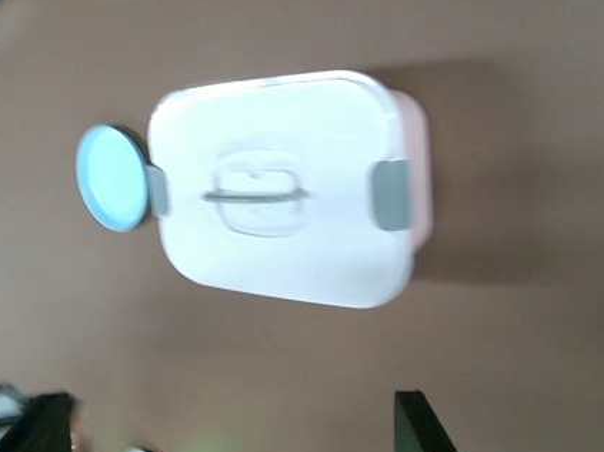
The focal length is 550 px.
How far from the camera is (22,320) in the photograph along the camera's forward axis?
1.275 meters

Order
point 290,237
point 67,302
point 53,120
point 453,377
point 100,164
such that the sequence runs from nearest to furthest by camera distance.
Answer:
point 290,237 < point 453,377 < point 100,164 < point 53,120 < point 67,302

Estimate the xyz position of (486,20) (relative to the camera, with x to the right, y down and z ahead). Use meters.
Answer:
(0.192, -0.216, 0.580)

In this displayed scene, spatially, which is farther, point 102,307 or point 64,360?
point 64,360

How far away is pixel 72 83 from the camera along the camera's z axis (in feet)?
3.185

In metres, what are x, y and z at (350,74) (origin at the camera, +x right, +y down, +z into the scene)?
(0.045, -0.142, 0.515)

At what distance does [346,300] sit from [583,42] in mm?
342

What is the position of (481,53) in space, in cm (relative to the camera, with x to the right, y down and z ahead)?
(19.1, -18.4, 59.0)

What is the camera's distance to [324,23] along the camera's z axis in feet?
2.223

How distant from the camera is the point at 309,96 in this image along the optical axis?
536 mm

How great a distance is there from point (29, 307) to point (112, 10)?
73.0cm

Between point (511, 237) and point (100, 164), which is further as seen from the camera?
point (100, 164)

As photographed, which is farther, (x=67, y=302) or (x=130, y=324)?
(x=67, y=302)

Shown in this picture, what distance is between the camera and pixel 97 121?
955mm

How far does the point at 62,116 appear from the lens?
1.009 metres

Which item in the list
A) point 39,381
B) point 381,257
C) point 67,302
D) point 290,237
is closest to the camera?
point 381,257

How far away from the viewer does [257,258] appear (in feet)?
2.049

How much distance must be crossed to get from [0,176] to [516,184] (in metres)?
1.066

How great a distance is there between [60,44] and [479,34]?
0.741 metres

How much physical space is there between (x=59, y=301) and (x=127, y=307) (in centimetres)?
23.1

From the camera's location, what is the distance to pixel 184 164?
64.9cm

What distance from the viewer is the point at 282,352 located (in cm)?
84.6

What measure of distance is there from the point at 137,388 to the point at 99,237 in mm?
308
